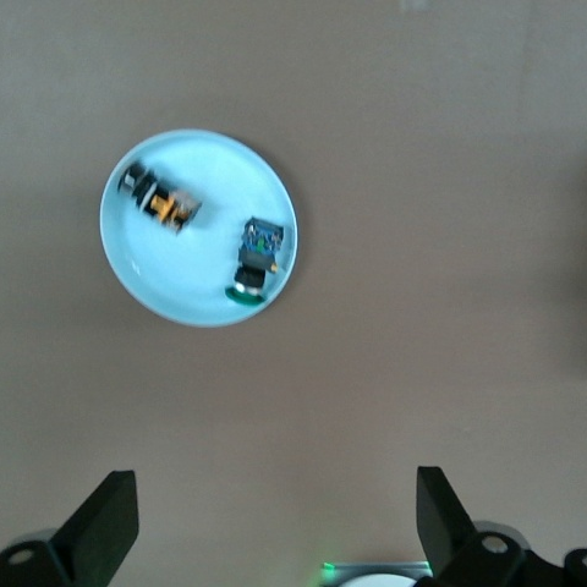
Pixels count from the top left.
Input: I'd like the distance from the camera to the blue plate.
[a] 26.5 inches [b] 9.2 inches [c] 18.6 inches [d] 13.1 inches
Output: [c] 18.6 inches
